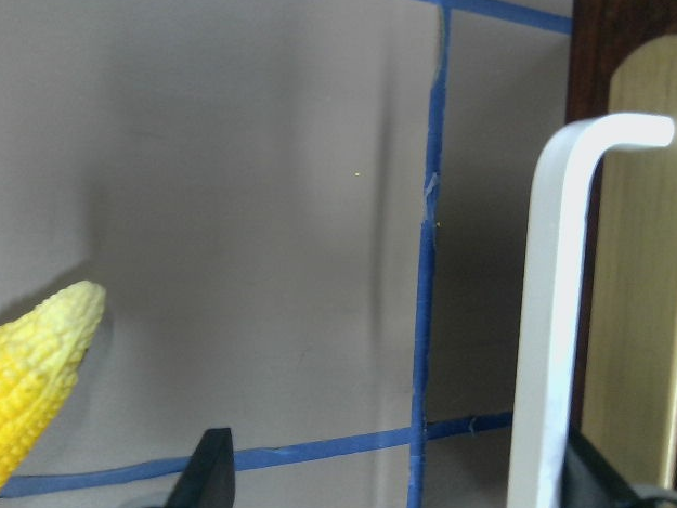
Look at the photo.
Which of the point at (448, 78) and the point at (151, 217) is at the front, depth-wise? the point at (151, 217)
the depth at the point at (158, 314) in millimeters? 234 millimeters
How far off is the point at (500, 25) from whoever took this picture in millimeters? 285 millimeters
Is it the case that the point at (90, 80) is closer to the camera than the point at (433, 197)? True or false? true
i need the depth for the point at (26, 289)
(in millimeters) 214 millimeters
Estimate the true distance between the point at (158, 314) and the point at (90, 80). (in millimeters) 106 millimeters
